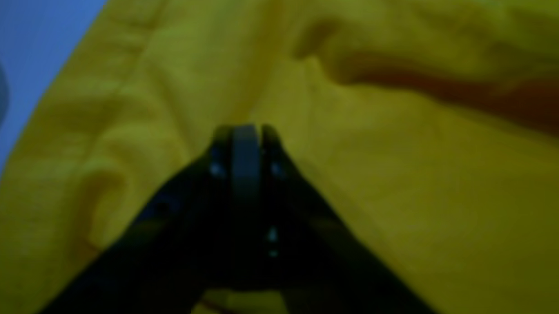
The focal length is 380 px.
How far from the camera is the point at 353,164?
0.13 m

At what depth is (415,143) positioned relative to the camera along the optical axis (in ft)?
0.44

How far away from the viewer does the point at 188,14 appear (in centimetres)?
14.3

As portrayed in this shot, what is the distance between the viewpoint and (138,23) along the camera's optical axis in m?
0.14

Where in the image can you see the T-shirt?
(414,193)

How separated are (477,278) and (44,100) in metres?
0.16

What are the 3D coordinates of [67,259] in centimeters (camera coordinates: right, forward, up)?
(-6.7, 11.1, -3.3)

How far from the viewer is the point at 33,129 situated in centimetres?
12.4

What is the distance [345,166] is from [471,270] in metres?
0.05

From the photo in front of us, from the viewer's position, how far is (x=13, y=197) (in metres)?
0.12

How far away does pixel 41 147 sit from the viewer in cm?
12.2

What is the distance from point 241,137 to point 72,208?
62 mm

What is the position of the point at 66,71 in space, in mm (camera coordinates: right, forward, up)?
(-78, 132, 31)

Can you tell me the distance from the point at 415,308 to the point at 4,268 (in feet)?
0.39

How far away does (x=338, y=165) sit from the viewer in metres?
0.13
